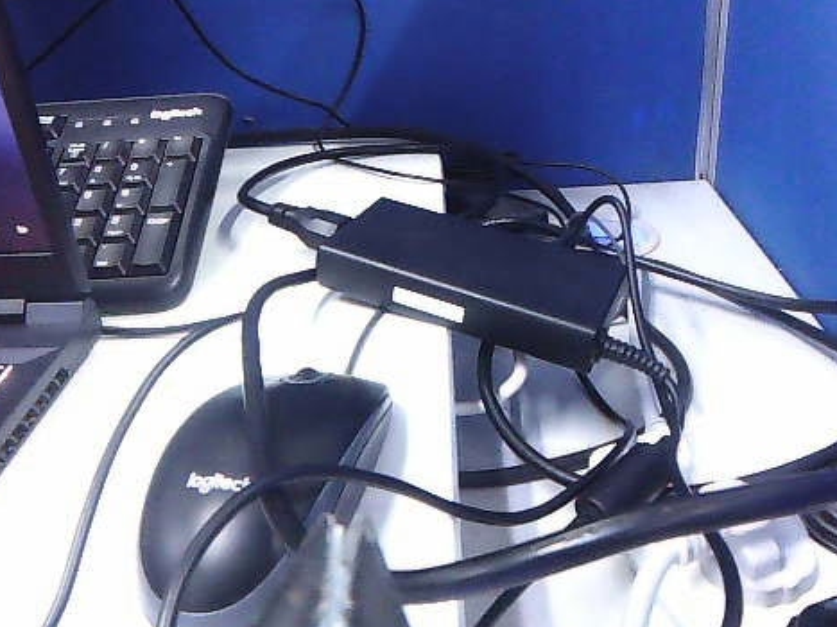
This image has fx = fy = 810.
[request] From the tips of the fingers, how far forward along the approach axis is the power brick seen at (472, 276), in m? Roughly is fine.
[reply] 0.22 m
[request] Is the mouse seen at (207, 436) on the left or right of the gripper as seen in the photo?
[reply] Left
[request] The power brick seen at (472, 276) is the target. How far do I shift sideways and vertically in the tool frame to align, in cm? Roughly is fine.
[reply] Right by 3 cm, down by 13 cm
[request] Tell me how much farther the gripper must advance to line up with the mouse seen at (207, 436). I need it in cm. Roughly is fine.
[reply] 11 cm
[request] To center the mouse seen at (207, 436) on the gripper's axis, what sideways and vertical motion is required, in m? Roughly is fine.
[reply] Left by 0.06 m, down by 0.10 m
